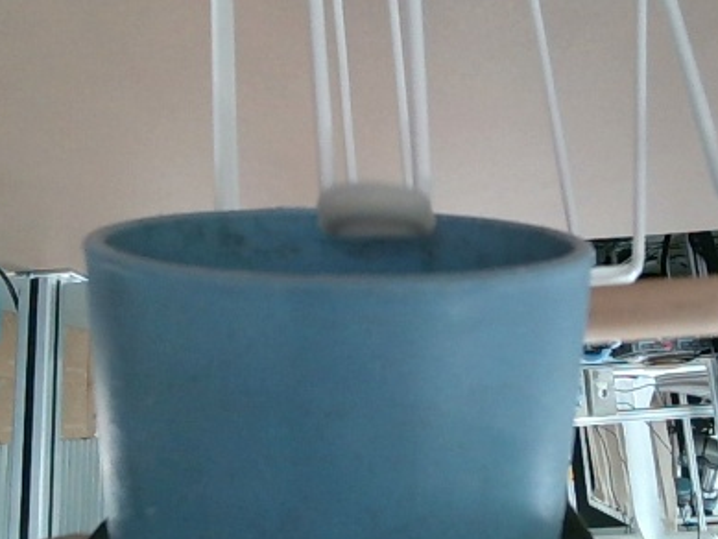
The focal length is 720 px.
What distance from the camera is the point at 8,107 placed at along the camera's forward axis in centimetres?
43.1

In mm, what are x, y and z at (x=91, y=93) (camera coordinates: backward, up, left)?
(-419, 103, 155)

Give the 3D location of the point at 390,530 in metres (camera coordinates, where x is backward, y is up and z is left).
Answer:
(-0.091, -0.033, -0.004)

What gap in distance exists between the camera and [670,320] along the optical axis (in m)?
0.158

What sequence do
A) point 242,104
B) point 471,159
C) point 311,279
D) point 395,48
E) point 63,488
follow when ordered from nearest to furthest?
point 311,279
point 395,48
point 242,104
point 471,159
point 63,488

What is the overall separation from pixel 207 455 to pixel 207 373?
0.011m

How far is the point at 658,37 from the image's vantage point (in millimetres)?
381

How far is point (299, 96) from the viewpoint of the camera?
0.436 metres

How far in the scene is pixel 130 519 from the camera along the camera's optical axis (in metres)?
0.103

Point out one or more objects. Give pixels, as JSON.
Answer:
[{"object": "cup holder", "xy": [549, 72]}]

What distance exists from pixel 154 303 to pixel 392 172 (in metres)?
0.497

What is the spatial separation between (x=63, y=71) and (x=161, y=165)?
0.152 metres

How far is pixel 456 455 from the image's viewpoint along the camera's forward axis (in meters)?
0.092

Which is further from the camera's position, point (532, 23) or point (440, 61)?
point (440, 61)

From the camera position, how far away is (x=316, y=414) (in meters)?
0.086

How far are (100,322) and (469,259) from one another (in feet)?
0.259

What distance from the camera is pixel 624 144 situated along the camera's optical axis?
539mm

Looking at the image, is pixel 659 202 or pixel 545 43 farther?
pixel 659 202
